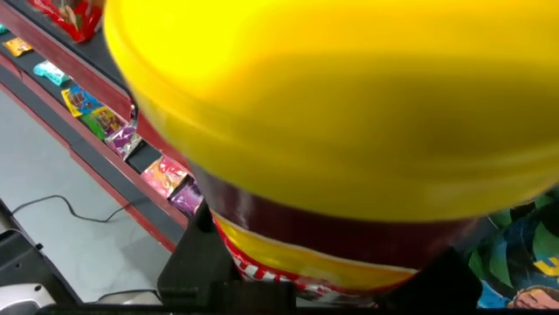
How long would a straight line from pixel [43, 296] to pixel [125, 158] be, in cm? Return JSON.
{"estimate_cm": 43.8}
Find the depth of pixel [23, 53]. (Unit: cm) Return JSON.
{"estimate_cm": 100.9}
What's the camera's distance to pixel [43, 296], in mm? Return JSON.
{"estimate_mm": 435}
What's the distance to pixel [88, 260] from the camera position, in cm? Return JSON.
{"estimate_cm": 114.2}
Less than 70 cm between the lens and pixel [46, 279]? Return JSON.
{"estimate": true}
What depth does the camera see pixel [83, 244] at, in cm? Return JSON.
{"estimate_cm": 117.0}
